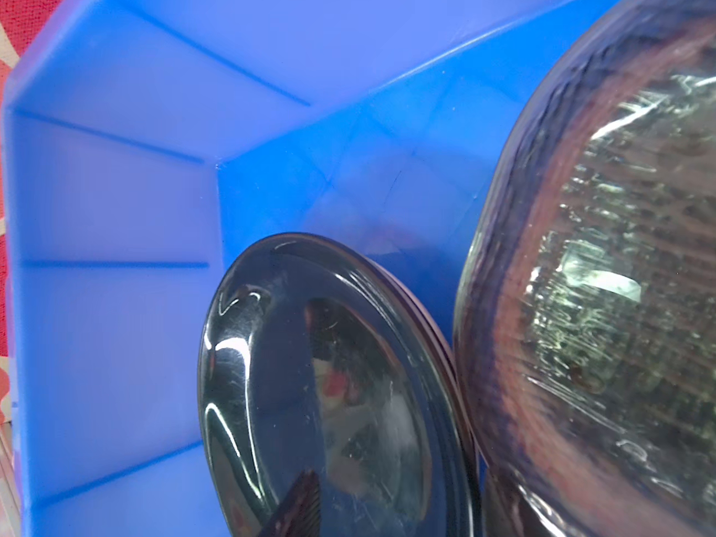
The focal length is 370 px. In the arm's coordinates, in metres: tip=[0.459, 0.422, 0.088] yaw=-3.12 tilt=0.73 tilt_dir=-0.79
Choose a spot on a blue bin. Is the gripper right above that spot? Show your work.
Blue bin: pixel (233, 102)
Where the gripper would land: (428, 460)
Offset right in the picture: about -0.098 m
Offset up in the picture: about 0.127 m
Picture right, in the arm's axes = (cos(yaw), sin(yaw)) = (cos(-3.12), sin(-3.12)) = (-1.000, -0.022)
Picture up, in the arm's axes = (-sin(yaw), cos(yaw)) = (0.022, -1.000)
Move = offset right * picture right + offset up * picture up = -0.098 * (-1.000, -0.022) + 0.127 * (0.022, -1.000) = (0.101, -0.125) m
Goal = tip + move = (0.459, 0.422) + (0.101, -0.125) = (0.560, 0.297) m
Length of the move = sqrt(0.101^2 + (-0.125)^2) = 0.161 m
Lined up (within 0.02 m)? 0.161 >= 0.02, so no
